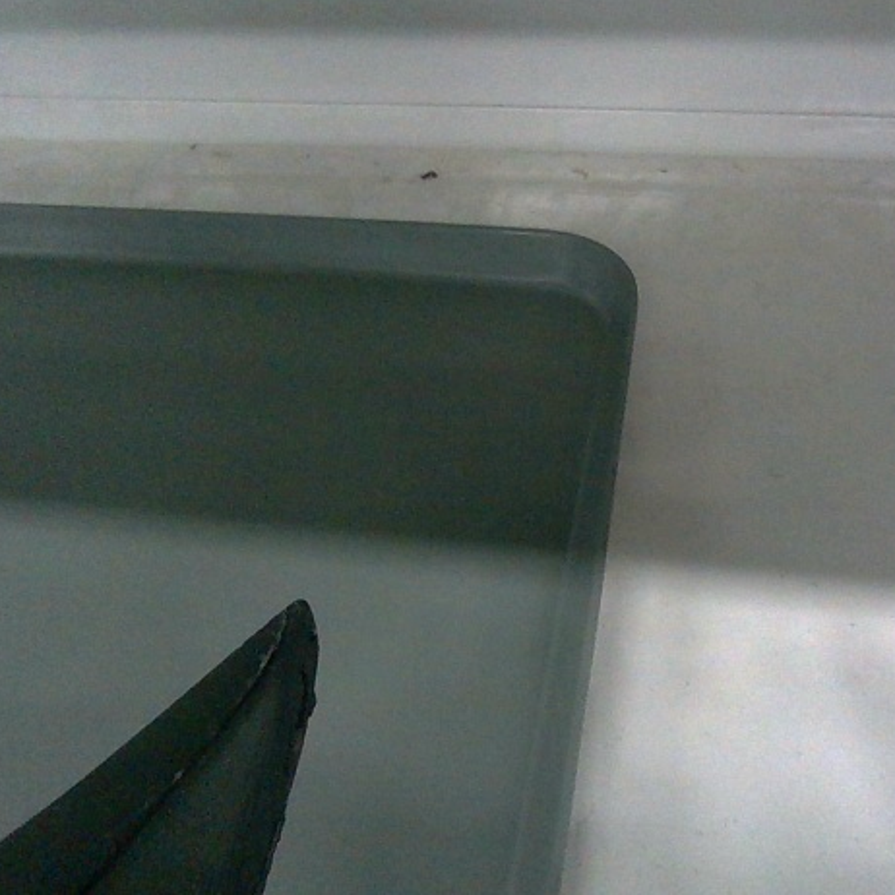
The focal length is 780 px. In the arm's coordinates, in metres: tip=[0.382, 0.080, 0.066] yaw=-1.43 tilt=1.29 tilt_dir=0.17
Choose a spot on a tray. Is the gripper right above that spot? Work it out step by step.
Tray: pixel (336, 431)
Spot straight below the gripper: (628, 813)
Gap right in the image ≈ -0.082 m
Gap up in the image ≈ 0.107 m
Image right, in the arm's axes = (cos(yaw), sin(yaw)) = (cos(-1.43), sin(-1.43)) = (0.140, -0.990)
Image up, in the arm's axes = (-sin(yaw), cos(yaw)) = (0.990, 0.140)
Move = gap right · image right + gap up · image up = -0.082 · (0.140, -0.990) + 0.107 · (0.990, 0.140) = (0.094, 0.096) m
New position = tip + move = (0.382, 0.080) + (0.094, 0.096) = (0.476, 0.176) m
Distance to move = √(0.094² + 0.096²) = 0.134 m
Lined up (within 0.02 m)? 0.134 ≥ 0.02, so no
